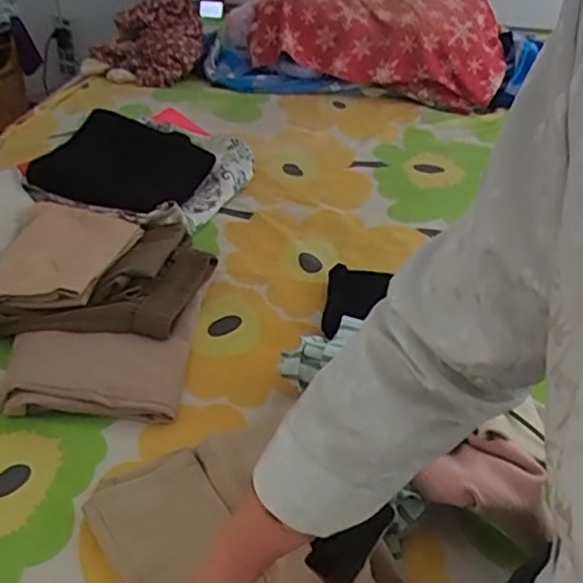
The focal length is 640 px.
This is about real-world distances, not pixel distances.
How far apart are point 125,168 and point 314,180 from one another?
35.1 centimetres

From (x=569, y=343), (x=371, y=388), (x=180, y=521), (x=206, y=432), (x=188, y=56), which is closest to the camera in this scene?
(x=569, y=343)

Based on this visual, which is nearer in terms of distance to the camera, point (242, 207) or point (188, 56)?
point (242, 207)

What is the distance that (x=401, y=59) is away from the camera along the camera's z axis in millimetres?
1433

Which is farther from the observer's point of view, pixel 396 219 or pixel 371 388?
pixel 396 219

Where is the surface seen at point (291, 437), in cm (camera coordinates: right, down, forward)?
(0.0, 9.8, 42.6)

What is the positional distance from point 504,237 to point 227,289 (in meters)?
0.638

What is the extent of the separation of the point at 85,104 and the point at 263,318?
937 millimetres

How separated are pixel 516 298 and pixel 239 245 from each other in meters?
0.723

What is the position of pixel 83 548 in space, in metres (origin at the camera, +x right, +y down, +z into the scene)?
(-0.188, 0.232, 0.575)

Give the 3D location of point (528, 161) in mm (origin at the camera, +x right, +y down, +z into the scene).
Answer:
(109, -60, 292)

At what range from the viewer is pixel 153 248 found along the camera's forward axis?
912 mm

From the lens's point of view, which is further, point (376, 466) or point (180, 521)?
point (180, 521)

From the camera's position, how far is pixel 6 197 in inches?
39.63

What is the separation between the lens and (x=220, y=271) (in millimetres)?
928

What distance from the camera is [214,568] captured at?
1.345ft

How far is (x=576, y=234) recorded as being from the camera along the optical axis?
25.5 cm

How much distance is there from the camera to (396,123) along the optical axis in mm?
1395

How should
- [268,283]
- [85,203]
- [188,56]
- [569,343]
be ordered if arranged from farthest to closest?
[188,56] > [85,203] > [268,283] > [569,343]

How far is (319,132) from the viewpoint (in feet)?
4.509

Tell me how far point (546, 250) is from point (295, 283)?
653mm

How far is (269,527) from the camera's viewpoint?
42.4 centimetres

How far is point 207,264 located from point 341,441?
20.07 inches
